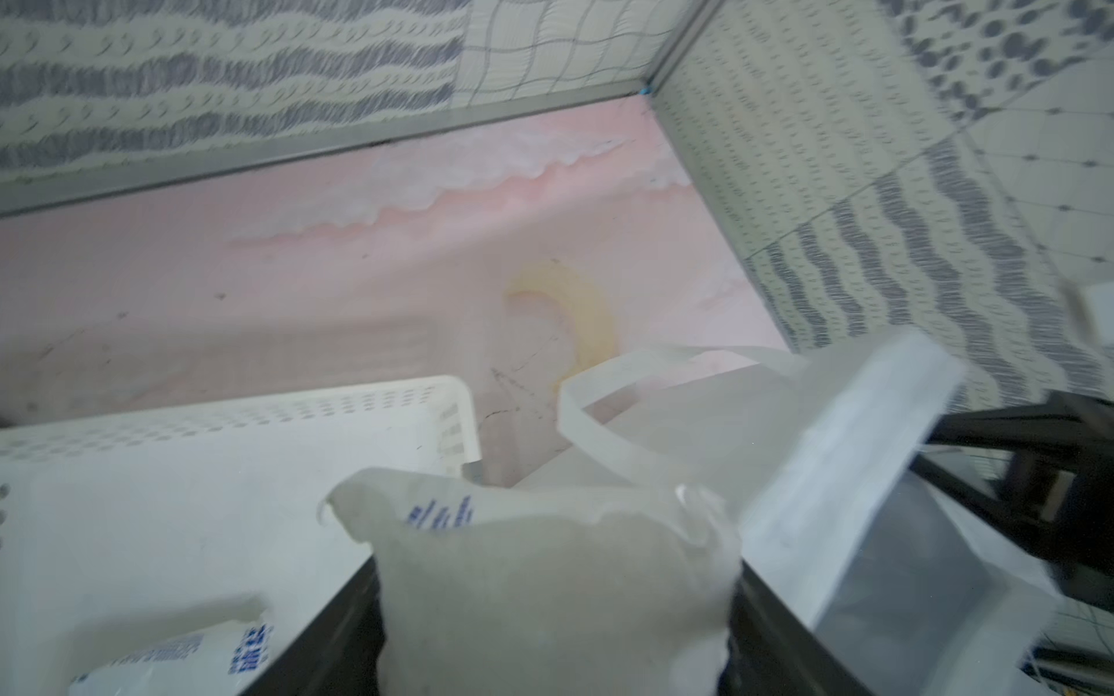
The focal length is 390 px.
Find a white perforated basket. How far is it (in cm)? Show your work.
Position in the image: (164, 532)
Opposite edges: (217, 402), (245, 618)
Size in pixels = √((245 - 217)² + (618 - 402)²) = 218 px
True size ≈ 15.1 cm
Depth = focal length · true size / size in pixels = 390 · 15.1 / 218 = 27.0 cm
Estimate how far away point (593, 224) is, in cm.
54.1
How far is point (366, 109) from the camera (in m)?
0.424
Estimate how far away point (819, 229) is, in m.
0.593
